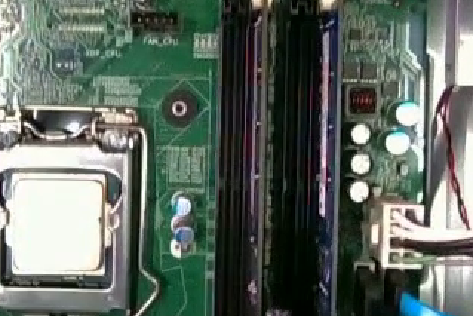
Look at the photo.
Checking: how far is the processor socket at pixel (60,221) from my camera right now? Close to 18.8 centimetres.
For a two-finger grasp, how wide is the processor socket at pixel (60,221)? Roughly 3.2 centimetres.
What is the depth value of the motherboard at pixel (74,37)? I'd say 19.4 centimetres.
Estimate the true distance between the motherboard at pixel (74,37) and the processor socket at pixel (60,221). Close to 6.0 centimetres.
